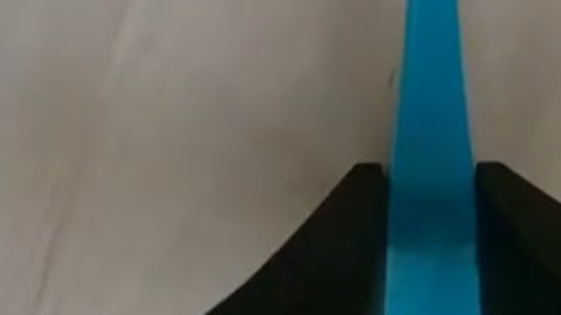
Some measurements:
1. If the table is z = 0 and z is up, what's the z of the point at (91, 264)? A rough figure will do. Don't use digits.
Zero centimetres
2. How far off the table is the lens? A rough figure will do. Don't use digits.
Eleven centimetres
